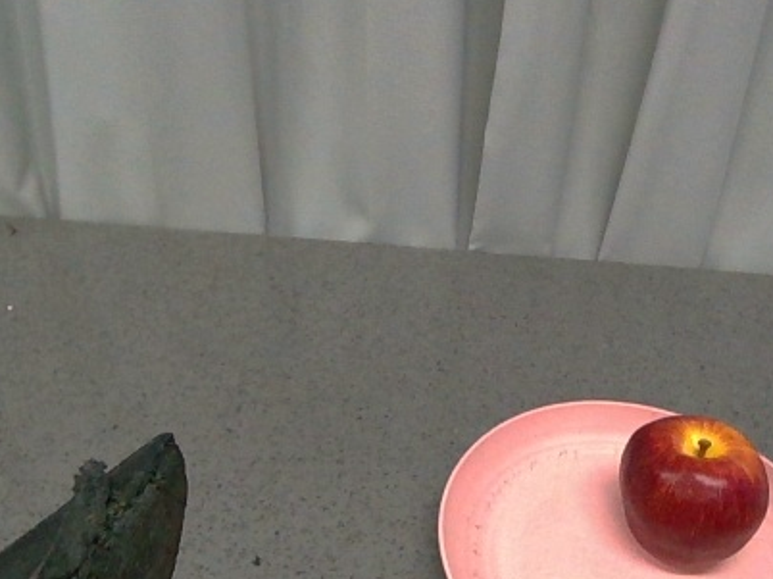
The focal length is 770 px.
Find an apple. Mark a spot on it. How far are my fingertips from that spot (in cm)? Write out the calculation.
Where the fingertips would meet: at (505, 463), depth ≈ 10.2 cm
Apple: at (695, 489), depth ≈ 39.7 cm
Ahead = object depth − fingertip depth = 39.7 − 10.2 = 29.5 cm
Right of the fingertips ≈ 12.8 cm
Down from the fingertips ≈ 6.8 cm
Distance = √(ahead² + right² + down²) = √(29.5² + 12.8² + 6.8²) = 32.9 cm
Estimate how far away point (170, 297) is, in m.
0.648
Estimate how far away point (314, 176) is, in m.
0.721
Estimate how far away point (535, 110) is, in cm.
65.7
